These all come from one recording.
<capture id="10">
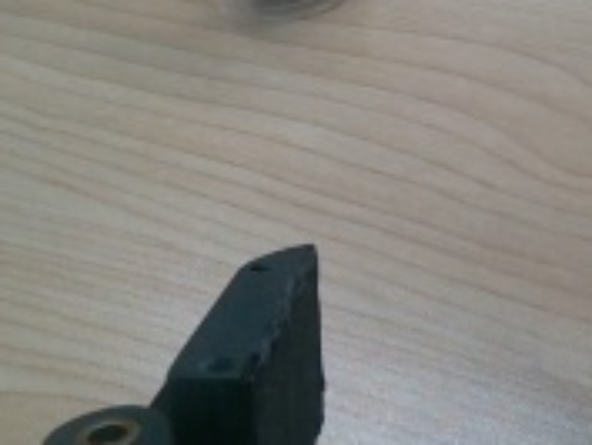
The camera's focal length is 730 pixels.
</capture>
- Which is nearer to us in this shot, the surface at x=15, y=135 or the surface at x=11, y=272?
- The surface at x=11, y=272
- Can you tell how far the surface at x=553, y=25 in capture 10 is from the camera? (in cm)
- 18.7 cm
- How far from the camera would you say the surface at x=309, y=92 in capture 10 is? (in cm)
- 19.1 cm
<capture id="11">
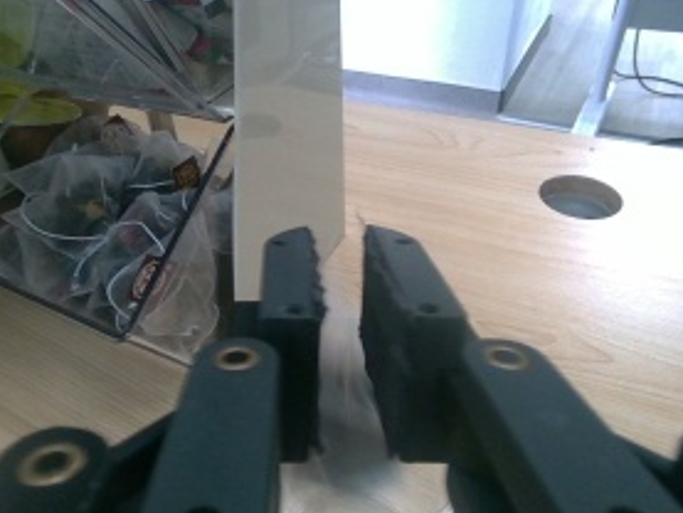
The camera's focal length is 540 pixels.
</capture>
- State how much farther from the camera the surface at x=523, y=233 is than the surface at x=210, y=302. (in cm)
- 11.1 cm
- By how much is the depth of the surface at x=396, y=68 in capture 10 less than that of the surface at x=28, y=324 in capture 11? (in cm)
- 10.1 cm
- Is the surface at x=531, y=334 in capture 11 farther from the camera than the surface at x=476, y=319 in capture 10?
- Yes
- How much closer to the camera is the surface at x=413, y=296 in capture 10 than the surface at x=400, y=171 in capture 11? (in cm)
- 25.7 cm
